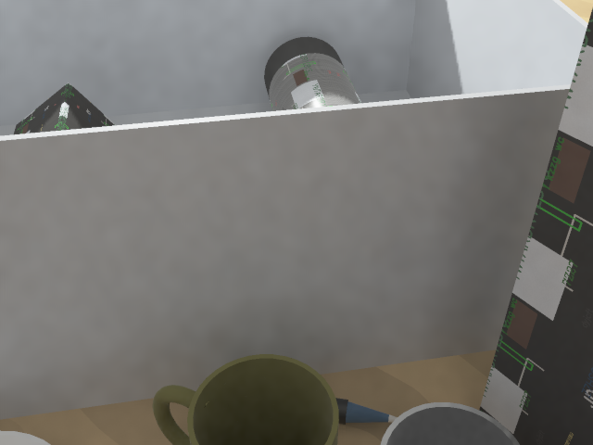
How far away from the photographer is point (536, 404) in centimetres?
40.5

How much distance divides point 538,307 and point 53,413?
0.329 m

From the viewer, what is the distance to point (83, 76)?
2.417ft

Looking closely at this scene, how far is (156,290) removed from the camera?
414 mm

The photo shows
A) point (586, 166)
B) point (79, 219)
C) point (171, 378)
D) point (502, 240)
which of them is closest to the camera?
point (586, 166)

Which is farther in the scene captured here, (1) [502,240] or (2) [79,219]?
(1) [502,240]

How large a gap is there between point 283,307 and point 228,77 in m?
0.397

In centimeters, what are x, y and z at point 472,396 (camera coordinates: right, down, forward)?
(12.4, 12.3, 47.9)

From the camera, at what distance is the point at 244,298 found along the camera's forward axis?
43.1 cm

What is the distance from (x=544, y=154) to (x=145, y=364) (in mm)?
288

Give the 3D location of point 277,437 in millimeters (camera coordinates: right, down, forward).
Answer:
(-12, 139, 437)

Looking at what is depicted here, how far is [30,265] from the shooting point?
0.386 meters

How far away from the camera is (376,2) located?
73.9 cm

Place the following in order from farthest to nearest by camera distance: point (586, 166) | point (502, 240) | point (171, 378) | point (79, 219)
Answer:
point (171, 378)
point (502, 240)
point (79, 219)
point (586, 166)

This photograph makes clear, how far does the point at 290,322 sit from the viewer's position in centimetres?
45.3

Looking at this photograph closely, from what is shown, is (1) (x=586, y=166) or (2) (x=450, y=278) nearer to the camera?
(1) (x=586, y=166)

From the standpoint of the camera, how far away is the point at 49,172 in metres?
0.349

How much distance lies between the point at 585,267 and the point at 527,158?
0.288 feet

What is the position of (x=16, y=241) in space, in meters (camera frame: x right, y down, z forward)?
(-0.155, 0.010, 0.373)

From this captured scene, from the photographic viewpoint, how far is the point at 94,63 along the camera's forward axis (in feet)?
2.393

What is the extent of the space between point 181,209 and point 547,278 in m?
0.201

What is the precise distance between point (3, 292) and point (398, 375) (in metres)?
0.274

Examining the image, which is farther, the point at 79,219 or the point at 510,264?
the point at 510,264
